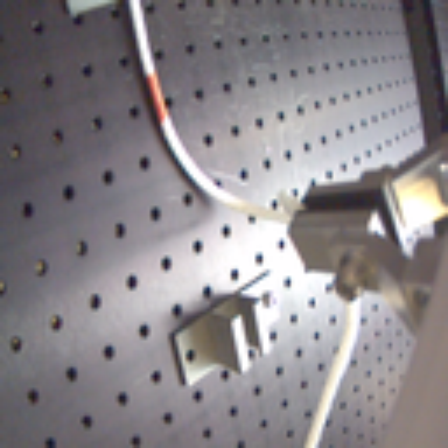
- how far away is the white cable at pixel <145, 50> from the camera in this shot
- 20.8 cm.
